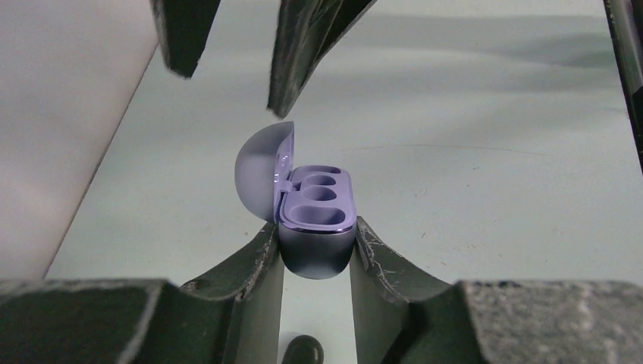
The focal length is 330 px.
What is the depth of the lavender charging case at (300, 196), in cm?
11.8
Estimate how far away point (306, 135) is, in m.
0.453
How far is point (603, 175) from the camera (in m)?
0.381
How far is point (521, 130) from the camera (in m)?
0.417
